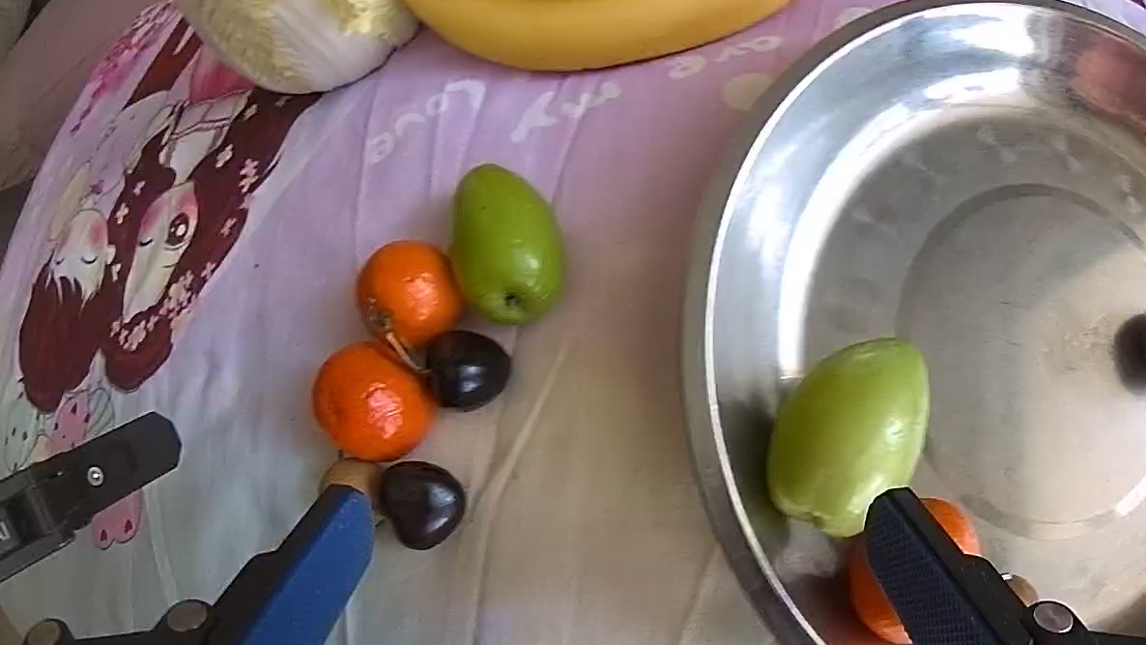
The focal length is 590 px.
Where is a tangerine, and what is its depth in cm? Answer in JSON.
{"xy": [369, 399], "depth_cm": 16.9}
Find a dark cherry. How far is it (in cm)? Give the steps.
Pixel: (466, 365)
Opposite edges: (424, 369), (510, 369)
Span in pixels = 510 - 424 = 86 px
Physical span ≈ 2.7 cm
Distance = focal length · physical span / span in pixels = 590 · 2.7 / 86 = 18.5 cm
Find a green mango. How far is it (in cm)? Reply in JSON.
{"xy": [846, 438], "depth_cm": 12.9}
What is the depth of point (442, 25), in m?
0.217
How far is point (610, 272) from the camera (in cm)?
19.3
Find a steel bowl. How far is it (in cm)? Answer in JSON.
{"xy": [991, 181], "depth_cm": 16.9}
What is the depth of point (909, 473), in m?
0.129
